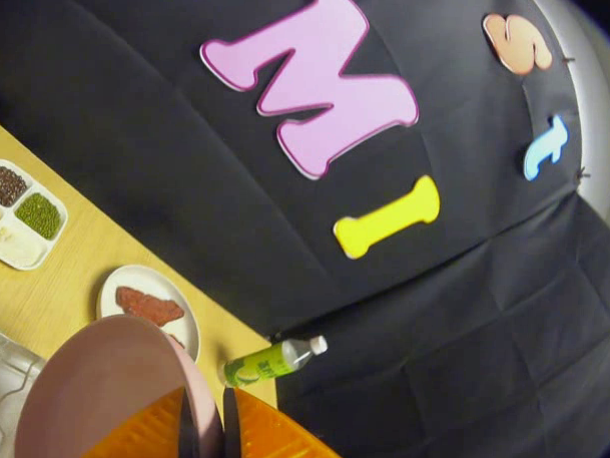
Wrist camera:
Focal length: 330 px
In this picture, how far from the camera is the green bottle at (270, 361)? About 50.2 cm from the camera.
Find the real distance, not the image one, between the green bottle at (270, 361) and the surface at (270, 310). ~42.4 cm
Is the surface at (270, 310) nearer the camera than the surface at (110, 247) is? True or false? False.
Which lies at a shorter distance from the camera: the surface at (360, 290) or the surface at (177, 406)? The surface at (177, 406) is nearer the lens.
